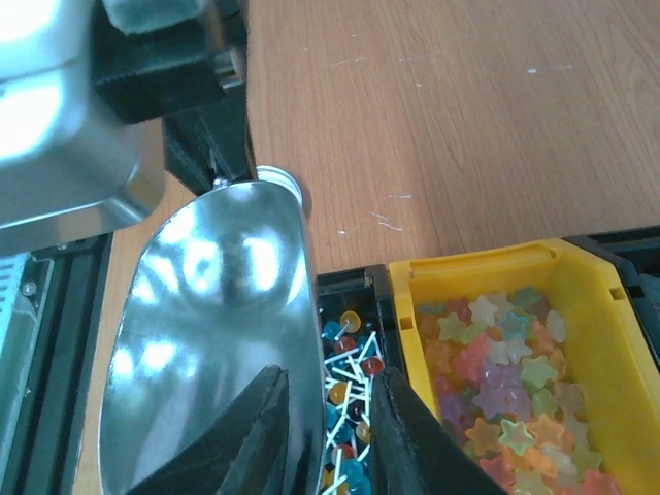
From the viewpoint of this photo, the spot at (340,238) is 34.1 cm away.
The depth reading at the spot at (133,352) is 13.9 cm.
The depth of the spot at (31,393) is 32.5 cm.
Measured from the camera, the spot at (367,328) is 29.2 cm away.
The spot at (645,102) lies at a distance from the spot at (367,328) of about 31.8 cm.
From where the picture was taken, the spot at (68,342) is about 34.0 cm away.
